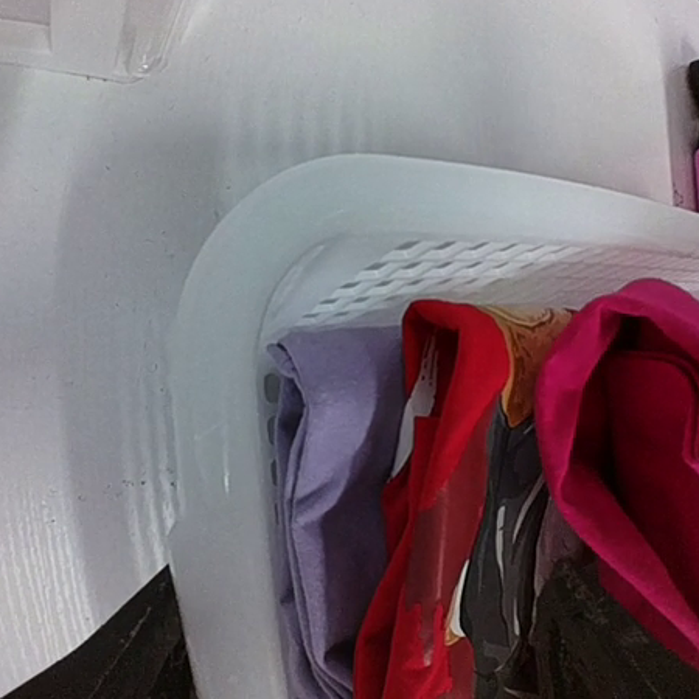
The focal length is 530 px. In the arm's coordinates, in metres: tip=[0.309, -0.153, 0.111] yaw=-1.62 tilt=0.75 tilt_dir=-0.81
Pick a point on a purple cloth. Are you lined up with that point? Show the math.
Purple cloth: at (319, 459)
Going straight down, the gripper lands at: (220, 482)
Error right in the picture ≈ 0.017 m
Error up in the picture ≈ 0.016 m
Picture right, in the arm's axes = (cos(yaw), sin(yaw)) = (cos(-1.62), sin(-1.62)) = (-0.049, -0.999)
Picture up, in the arm's axes = (-sin(yaw), cos(yaw)) = (0.999, -0.049)
Move = error right × picture right + error up × picture up = 0.017 × (-0.049, -0.999) + 0.016 × (0.999, -0.049) = (0.015, -0.018) m
New position = tip + move = (0.309, -0.153) + (0.015, -0.018) = (0.324, -0.171) m
Length of the move = √(0.015² + (-0.018)²) = 0.023 m
Lined up (within 0.02 m)? 0.023 ≥ 0.02, so no
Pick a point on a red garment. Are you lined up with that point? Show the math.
Red garment: at (443, 490)
Going straight down, the gripper lands at: (220, 482)
Error right in the picture ≈ 0.043 m
Error up in the picture ≈ 0.008 m
Picture right, in the arm's axes = (cos(yaw), sin(yaw)) = (cos(-1.62), sin(-1.62)) = (-0.049, -0.999)
Picture up, in the arm's axes = (-sin(yaw), cos(yaw)) = (0.999, -0.049)
Move = error right × picture right + error up × picture up = 0.043 × (-0.049, -0.999) + 0.008 × (0.999, -0.049) = (0.006, -0.043) m
New position = tip + move = (0.309, -0.153) + (0.006, -0.043) = (0.315, -0.196) m
Length of the move = √(0.006² + (-0.043)²) = 0.043 m
Lined up (within 0.02 m)? 0.043 ≥ 0.02, so no
